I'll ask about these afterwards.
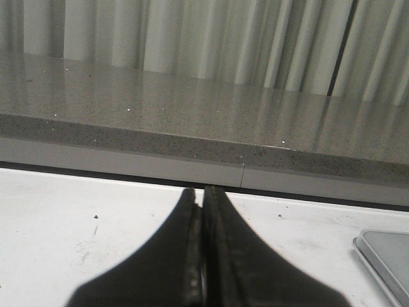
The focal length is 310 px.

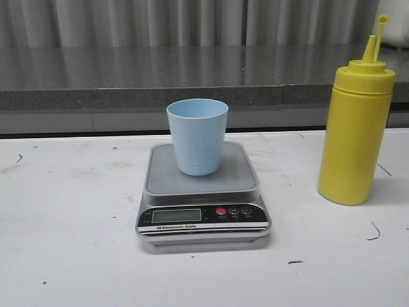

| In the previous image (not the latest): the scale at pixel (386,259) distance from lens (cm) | 37 |
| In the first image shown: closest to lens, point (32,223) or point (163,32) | point (32,223) |
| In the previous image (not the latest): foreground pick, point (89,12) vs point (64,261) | point (64,261) |
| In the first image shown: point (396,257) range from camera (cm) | 38 |
